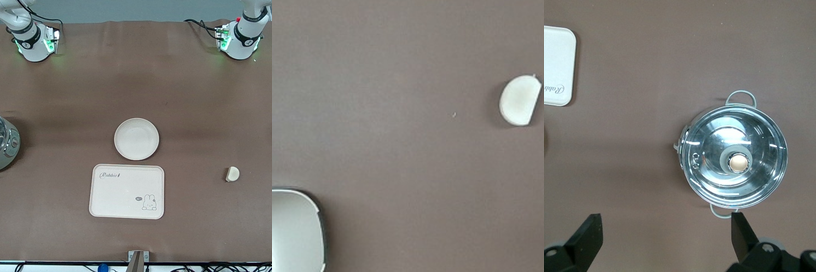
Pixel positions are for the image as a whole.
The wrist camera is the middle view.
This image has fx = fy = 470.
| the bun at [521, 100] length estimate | 64 millimetres |
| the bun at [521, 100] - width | 44 millimetres |
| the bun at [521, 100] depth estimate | 594 millimetres |
